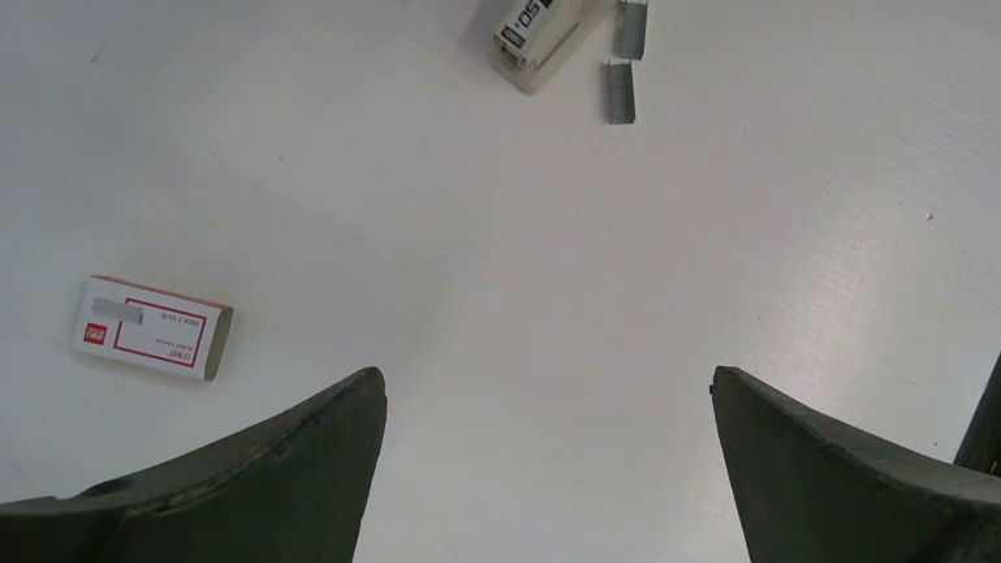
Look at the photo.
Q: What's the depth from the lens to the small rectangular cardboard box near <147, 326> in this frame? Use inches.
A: approx. 11 inches
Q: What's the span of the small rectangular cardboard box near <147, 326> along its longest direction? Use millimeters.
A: approx. 73 millimeters
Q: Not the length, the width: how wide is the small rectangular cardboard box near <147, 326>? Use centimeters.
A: approx. 4 centimeters
